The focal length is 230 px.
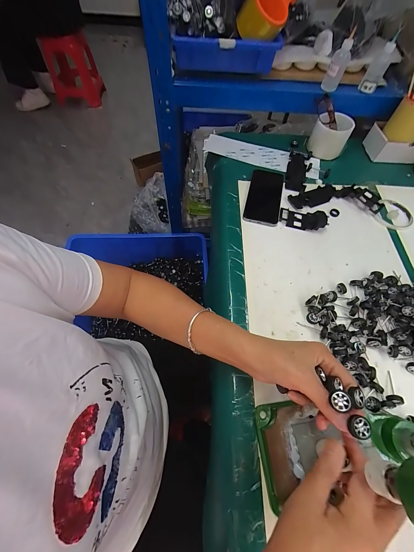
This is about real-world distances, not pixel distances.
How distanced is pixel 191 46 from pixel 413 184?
0.625 metres

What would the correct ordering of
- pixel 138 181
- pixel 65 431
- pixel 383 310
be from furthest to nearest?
pixel 138 181
pixel 383 310
pixel 65 431

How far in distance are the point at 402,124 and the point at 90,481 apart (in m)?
0.856

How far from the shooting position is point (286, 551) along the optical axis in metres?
0.199

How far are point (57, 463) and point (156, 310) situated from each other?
17.5cm

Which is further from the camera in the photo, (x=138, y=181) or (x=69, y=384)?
(x=138, y=181)

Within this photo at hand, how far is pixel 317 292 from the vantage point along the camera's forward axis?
0.413 metres

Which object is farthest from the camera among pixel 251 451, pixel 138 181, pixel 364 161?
pixel 138 181

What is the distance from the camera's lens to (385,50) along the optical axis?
1.634 feet

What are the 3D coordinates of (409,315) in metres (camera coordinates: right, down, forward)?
(0.333, 0.064, 0.381)

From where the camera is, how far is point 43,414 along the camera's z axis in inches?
7.33

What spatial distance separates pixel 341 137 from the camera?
0.553 metres

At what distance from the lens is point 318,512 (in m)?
0.205

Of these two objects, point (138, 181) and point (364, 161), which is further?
point (138, 181)

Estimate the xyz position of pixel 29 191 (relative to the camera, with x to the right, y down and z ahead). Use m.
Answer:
(-1.282, -0.607, 1.669)

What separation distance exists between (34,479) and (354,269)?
1.712 ft

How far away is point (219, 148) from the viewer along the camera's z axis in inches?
26.03

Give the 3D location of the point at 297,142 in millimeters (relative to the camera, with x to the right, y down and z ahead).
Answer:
(240, -355, 617)

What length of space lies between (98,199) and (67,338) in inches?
61.50

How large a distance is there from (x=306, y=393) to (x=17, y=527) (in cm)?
25.1

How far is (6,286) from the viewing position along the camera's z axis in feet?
0.623

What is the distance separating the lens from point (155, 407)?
41.7 centimetres
